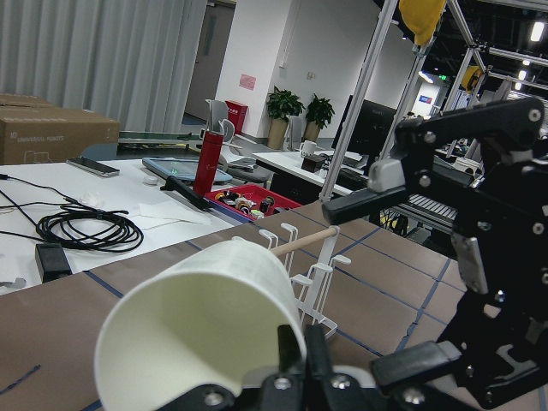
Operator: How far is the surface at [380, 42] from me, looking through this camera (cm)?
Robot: Estimated at 125.7cm.
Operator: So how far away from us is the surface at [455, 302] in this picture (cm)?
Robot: 96.1cm from the camera.
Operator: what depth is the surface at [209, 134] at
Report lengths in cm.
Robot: The depth is 129.2cm.
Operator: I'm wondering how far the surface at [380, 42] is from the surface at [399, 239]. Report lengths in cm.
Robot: 63.3cm or so.
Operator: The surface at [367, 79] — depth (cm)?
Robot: About 127.6cm from the camera.
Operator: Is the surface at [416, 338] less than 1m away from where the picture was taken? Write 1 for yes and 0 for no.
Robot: 1
